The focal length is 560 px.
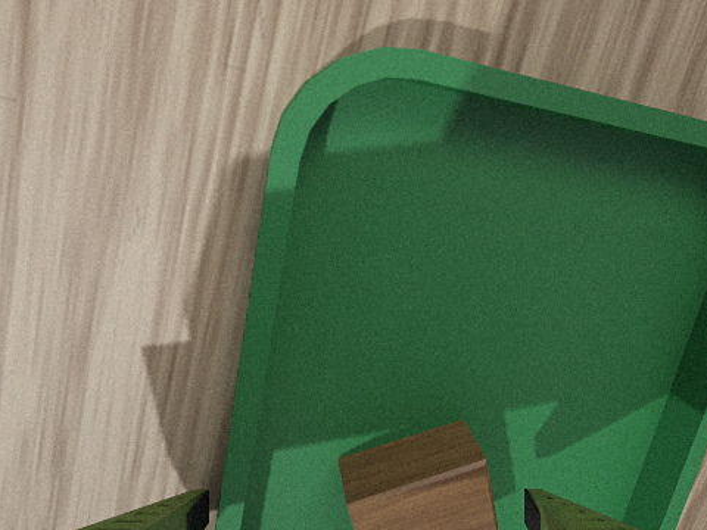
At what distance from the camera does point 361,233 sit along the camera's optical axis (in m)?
0.15

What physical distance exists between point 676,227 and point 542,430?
0.251 feet

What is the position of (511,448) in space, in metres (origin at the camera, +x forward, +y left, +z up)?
(0.178, -0.052, -0.060)

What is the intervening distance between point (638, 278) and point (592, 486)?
7.6 cm

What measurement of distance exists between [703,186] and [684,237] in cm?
1.6

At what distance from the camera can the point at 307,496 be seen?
0.17m

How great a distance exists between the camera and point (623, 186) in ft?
0.52

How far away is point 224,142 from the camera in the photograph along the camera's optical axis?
0.14 metres

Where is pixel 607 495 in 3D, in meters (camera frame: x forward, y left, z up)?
(0.191, -0.090, -0.081)

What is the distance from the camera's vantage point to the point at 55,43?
131mm

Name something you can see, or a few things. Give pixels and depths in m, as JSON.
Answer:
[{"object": "tray", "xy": [495, 289], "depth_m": 0.161}, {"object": "block", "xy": [420, 483], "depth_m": 0.151}]

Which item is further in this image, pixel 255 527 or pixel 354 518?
pixel 255 527

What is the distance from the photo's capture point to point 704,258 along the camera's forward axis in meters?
0.17

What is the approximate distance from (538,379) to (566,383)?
10mm

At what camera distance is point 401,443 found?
16.7cm

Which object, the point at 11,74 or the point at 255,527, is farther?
the point at 255,527

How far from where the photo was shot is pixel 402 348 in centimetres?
16.2
